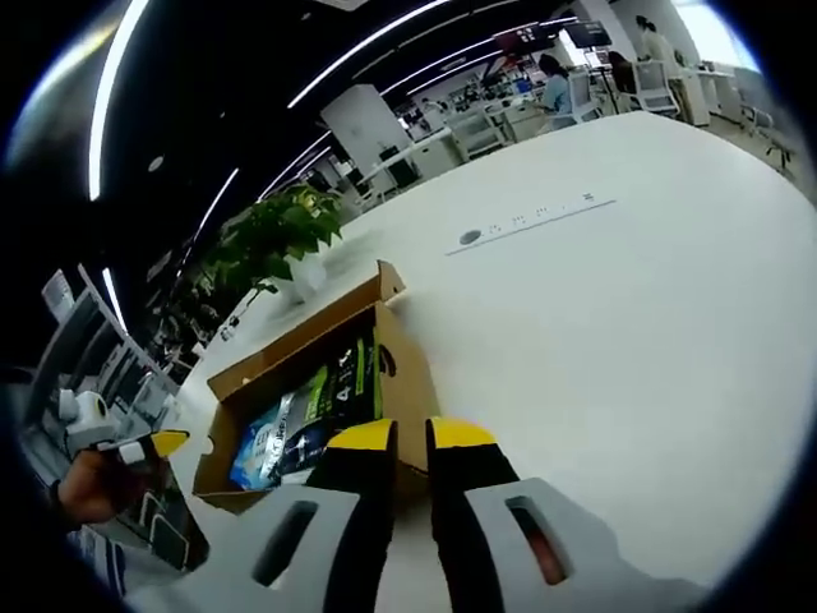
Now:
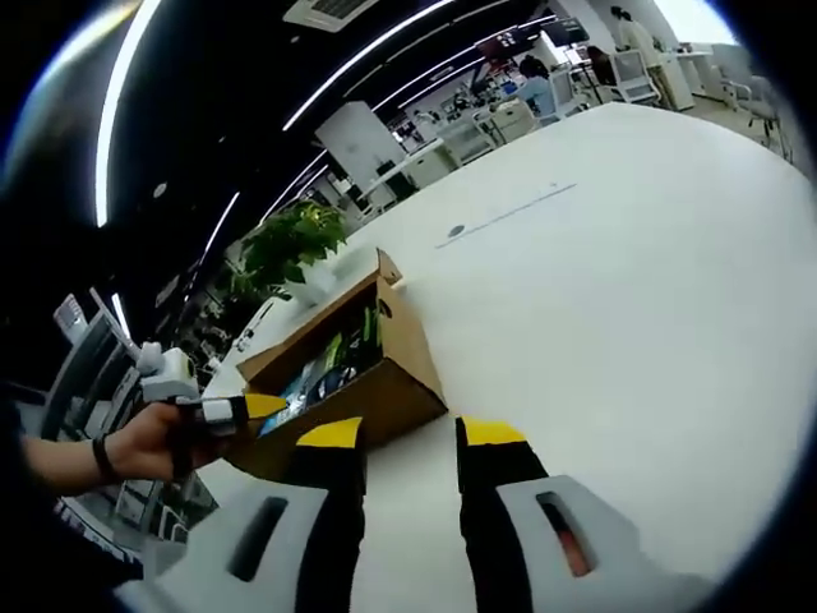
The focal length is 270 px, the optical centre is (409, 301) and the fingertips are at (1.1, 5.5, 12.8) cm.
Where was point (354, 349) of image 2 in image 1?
[342, 402]
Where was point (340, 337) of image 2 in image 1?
[325, 372]
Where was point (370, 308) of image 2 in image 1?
[365, 342]
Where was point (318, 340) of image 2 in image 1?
[299, 368]
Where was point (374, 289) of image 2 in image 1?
[372, 317]
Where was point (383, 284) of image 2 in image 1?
[383, 310]
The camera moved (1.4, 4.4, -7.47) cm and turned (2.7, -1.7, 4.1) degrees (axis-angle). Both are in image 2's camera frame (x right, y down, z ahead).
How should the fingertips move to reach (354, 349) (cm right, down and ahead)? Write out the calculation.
Same point in image 1: (342, 402)
Lens distortion: too large to triangulate
Depth ≈ 27.4 cm
Right of the camera ≈ -5.8 cm
Down from the camera ≈ 4.9 cm
From the fingertips = (right, down, depth) − fingertips = (-5.8, 4.9, 27.4) − (1.1, 5.5, 12.8) = (-6.9, -0.6, 14.6) cm
Between the fingers? no
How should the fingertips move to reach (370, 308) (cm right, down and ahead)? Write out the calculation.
Same point in image 1: (365, 342)
Lens distortion: small
Corrected for the turn = (365, 342) rotated by (-2.7, 1.7, -4.1) degrees = (376, 358)
Disparity in y = 358 − 308 = 50 px
Pixels from centre = 358 − 301 = 57 px
Depth = (focal length × move down − pixels from centre × move ahead) / disparity = (270 × 4.4 − 57 × (-7.47)) / 50 = (1188 − (-425.79)) / 50 = 1613.79 / 50 = 32.3 cm
Right of the camera = (x − centre x) × depth / focal length = (370 − 409) × 32.3 / 270 = -4.7 cm
Down from the camera = (y − centre y) × depth / focal length = (308 − 301) × 32.3 / 270 = 0.8 cm
From the fingertips = (right, down, depth) − fingertips = (-4.7, 0.8, 32.3) − (1.1, 5.5, 12.8) = (-5.8, -4.7, 19.5) cm
Between the fingers? no
